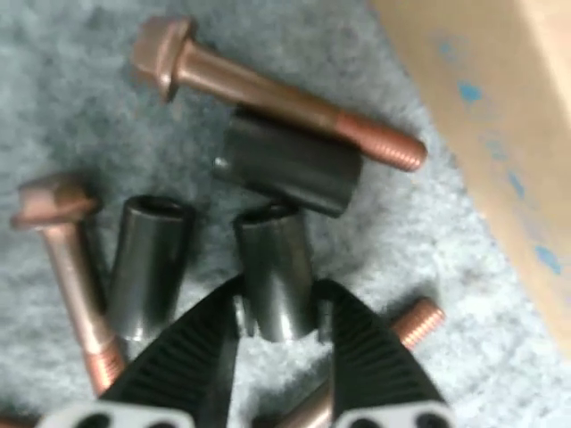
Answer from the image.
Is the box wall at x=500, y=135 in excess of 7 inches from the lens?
Nope.

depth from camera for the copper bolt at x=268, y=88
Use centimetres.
About 9.3 centimetres.

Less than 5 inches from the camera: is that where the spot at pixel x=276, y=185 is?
Yep.

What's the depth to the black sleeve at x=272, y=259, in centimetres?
Estimated at 10.2 centimetres.

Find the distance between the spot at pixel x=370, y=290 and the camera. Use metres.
That's 0.116 metres.

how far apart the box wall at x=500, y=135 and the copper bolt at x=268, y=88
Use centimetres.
They're about 5.0 centimetres apart.

